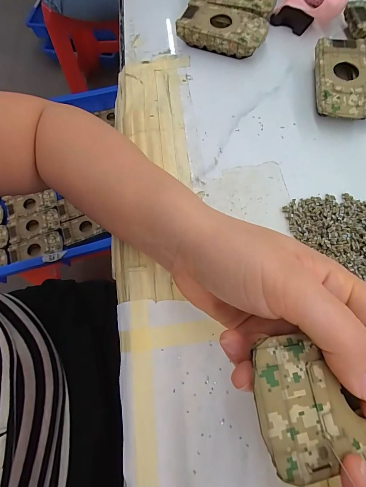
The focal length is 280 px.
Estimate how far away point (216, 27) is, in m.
0.304
